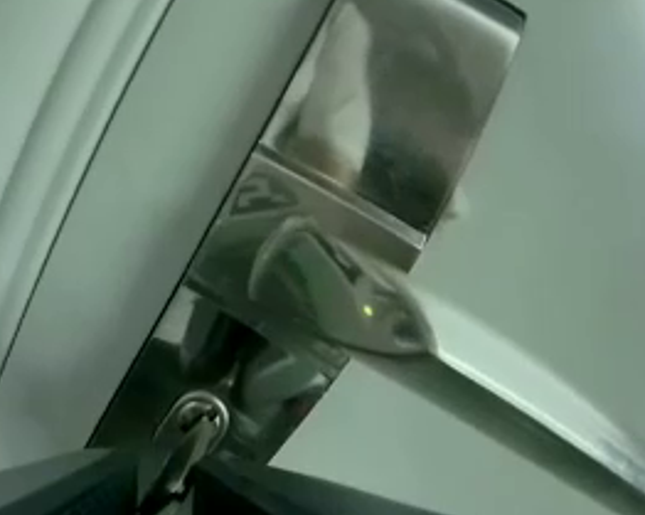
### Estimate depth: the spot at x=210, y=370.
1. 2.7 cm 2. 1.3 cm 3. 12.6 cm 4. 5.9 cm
3. 12.6 cm

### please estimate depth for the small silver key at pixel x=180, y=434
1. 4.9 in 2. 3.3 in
1. 4.9 in

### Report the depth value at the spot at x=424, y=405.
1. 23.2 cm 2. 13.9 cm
2. 13.9 cm

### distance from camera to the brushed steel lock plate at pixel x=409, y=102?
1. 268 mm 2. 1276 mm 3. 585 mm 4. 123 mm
4. 123 mm

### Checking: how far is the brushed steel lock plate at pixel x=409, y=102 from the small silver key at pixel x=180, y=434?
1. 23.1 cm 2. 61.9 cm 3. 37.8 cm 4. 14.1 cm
4. 14.1 cm

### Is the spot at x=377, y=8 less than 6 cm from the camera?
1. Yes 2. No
2. No

